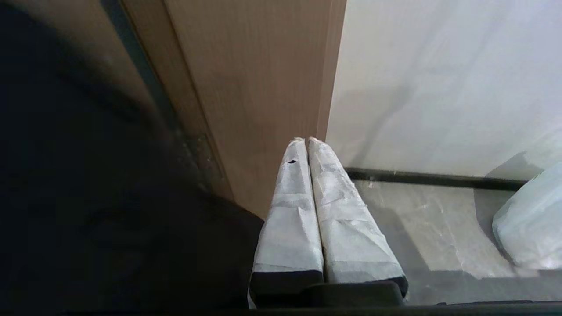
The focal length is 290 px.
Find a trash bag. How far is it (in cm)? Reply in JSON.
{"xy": [531, 224], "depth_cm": 63.9}
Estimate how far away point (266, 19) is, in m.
0.300
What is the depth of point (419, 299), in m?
0.672
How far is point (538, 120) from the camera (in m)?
0.604
